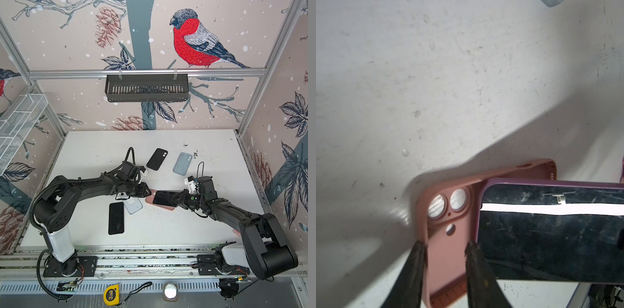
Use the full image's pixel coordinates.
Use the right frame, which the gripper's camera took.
Operator: Does the TCP fall short of the purple phone near 560,234 after 40 mm along its heading? (yes/no)
Robot: No.
Operator: Give the up/down error between the gripper's forward axis and the pink phone case near 447,213, measured in the wrist camera view. Roughly is fine.
Robot: 4 mm up.
Operator: Measured only along the gripper's pointing direction, how far away from the fingertips is the pink phone case near 447,213? Roughly is fine.
Robot: 21 mm.
Operator: What's the sideways correction so the jaws line up with the pink phone case near 447,213? Roughly is fine.
Robot: 3 mm right.
Operator: By how much, and which way, is the purple phone near 560,234 off to the side of the gripper? Roughly is fine.
Robot: 80 mm right.
